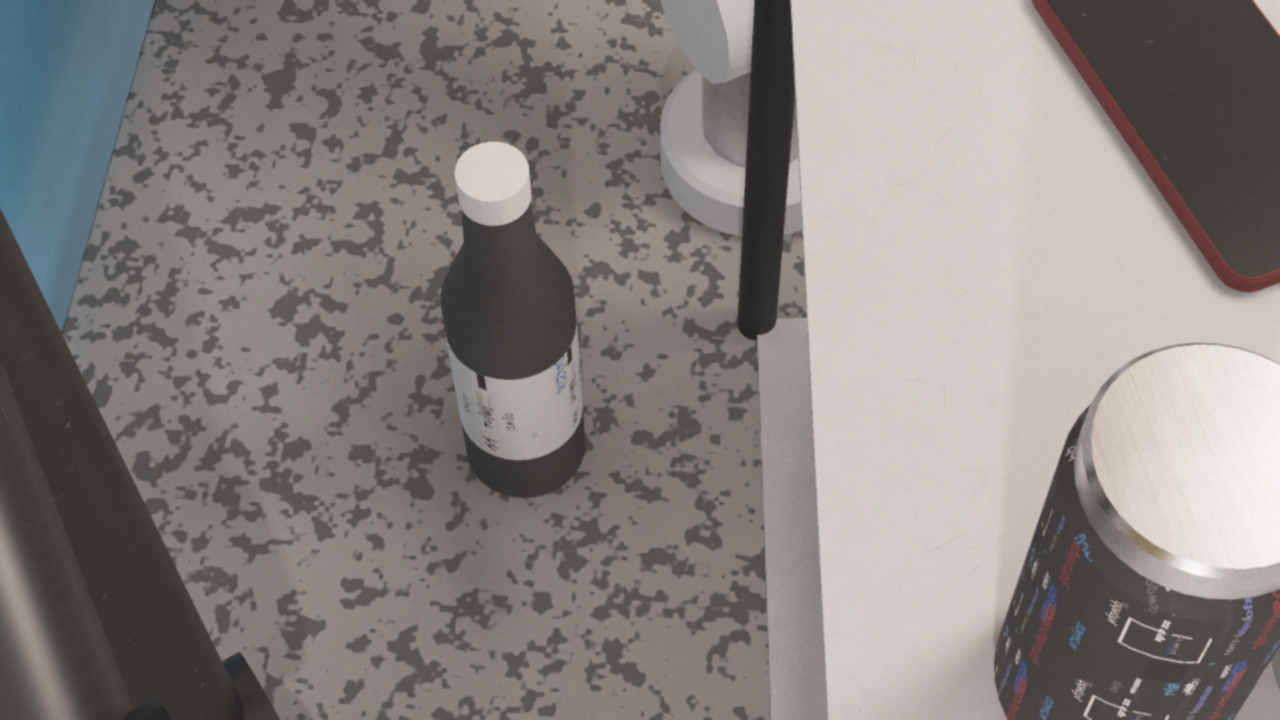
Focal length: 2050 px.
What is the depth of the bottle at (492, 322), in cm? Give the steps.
Actual span: about 5.8 cm
Endpoints: (445, 330), (575, 309)
Span in the image = sqrt((575 - 445)^2 + (330 - 309)^2) = 132 px
Depth = focal length * actual span / span in the image = 2050 * 5.8 / 132 = 90.1 cm
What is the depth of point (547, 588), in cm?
99.2
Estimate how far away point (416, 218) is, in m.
1.11
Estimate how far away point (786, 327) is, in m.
1.06
